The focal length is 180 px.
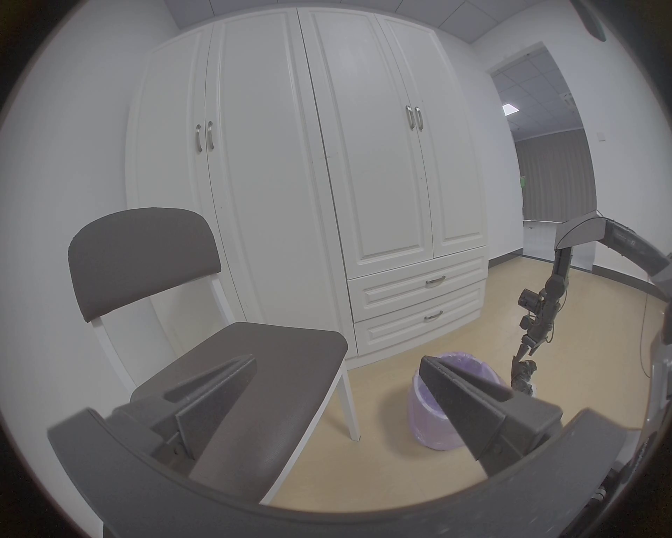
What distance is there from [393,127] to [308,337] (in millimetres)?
776

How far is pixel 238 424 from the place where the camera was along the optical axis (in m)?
0.17

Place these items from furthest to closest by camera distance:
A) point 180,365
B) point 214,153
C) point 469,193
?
point 469,193 → point 214,153 → point 180,365

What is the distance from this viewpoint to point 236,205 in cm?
53.4

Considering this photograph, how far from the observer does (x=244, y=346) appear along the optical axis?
0.36 metres

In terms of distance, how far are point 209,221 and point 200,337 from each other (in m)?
0.45

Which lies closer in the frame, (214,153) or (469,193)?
(214,153)

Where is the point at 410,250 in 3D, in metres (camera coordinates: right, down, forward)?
(0.298, -0.078, 0.699)

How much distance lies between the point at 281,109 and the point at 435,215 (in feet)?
2.34

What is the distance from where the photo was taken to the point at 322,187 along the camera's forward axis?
1.899 ft

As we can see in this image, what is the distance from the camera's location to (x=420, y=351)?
2.644 ft

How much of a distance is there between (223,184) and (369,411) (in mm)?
947

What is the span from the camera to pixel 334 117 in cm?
52.4

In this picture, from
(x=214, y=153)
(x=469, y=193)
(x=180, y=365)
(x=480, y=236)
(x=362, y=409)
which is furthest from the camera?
(x=480, y=236)

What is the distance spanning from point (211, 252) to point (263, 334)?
0.904 ft

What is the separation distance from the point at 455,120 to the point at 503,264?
5.674 ft

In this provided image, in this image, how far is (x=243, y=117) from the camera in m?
0.46

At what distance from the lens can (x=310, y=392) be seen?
0.756ft

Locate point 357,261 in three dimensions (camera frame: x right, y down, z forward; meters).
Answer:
(0.080, -0.034, 0.663)

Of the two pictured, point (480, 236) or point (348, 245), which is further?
point (480, 236)

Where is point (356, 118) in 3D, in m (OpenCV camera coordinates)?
(0.076, -0.551, 0.539)

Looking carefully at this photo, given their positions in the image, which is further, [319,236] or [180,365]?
[319,236]

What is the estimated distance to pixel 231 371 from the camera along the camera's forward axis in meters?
0.07
